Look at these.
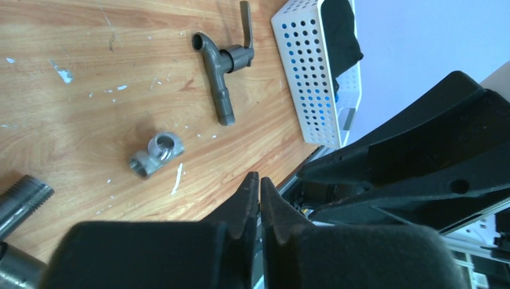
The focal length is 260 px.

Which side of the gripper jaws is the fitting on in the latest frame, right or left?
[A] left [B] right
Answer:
A
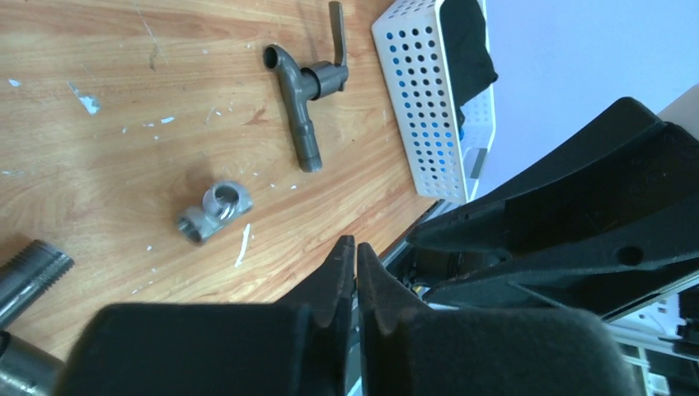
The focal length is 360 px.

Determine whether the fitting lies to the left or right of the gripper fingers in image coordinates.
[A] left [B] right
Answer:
A
